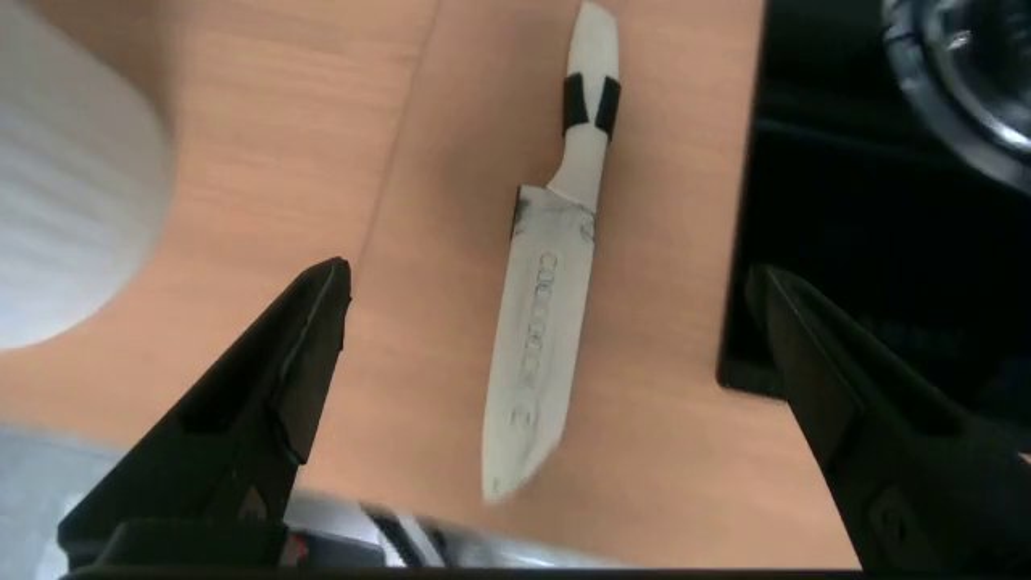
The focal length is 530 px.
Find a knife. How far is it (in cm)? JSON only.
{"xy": [553, 223], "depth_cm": 28.0}
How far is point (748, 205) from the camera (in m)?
0.297
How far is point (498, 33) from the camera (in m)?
0.322
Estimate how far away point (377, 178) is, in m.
0.299
